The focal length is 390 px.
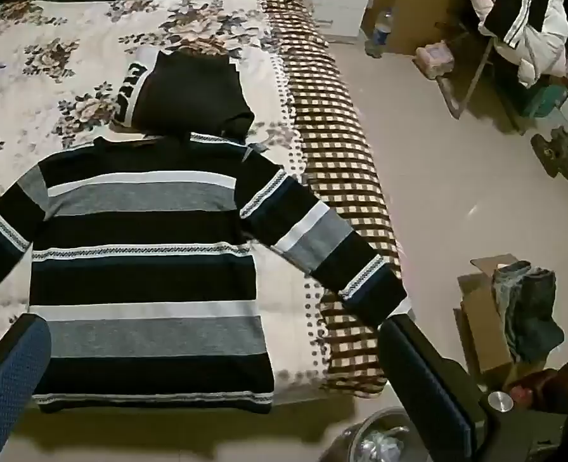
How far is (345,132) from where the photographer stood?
3.218 feet

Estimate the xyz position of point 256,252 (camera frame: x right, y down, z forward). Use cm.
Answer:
(-5.5, 4.3, 78.0)

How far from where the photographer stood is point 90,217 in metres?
0.720

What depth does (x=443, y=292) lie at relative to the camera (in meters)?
1.440

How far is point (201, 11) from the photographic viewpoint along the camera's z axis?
1189 millimetres

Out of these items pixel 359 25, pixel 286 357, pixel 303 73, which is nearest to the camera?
pixel 286 357

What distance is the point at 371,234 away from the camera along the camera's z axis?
0.853 metres

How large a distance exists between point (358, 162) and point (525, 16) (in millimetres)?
1339

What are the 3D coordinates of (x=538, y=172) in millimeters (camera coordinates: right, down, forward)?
(1560, -313, 1970)

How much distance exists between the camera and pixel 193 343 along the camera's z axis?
2.259ft

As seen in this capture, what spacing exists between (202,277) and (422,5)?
1978 mm

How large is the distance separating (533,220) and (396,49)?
4.124ft

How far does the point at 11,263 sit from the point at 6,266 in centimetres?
1.6

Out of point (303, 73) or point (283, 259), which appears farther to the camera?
point (303, 73)

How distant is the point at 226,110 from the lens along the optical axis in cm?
84.9

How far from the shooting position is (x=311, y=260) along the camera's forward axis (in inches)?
31.26

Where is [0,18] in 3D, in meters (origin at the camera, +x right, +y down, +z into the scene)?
(-1.045, -0.808, 1.017)

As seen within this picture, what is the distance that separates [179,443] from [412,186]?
4.512 ft

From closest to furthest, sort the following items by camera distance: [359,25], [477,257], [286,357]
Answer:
[286,357] → [477,257] → [359,25]

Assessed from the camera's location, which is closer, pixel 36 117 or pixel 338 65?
pixel 36 117

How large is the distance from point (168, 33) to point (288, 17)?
0.436 meters

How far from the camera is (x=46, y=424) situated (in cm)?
89.4

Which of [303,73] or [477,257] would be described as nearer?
[303,73]
